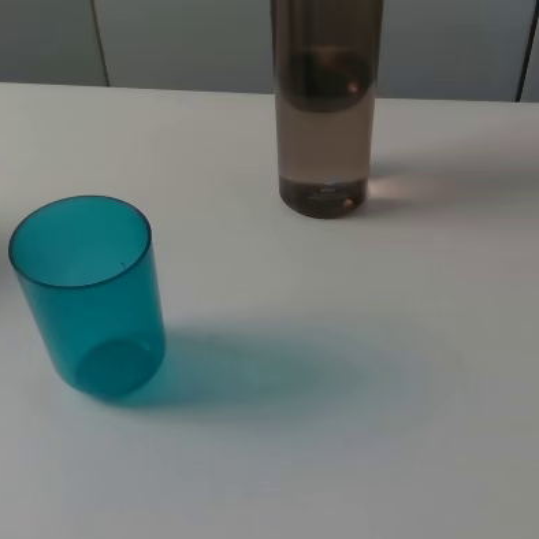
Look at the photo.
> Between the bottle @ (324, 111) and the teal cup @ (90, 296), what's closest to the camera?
the teal cup
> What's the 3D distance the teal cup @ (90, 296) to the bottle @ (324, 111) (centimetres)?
20.3 cm
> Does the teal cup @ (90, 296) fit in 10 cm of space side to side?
yes
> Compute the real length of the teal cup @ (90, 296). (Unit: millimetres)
111 mm
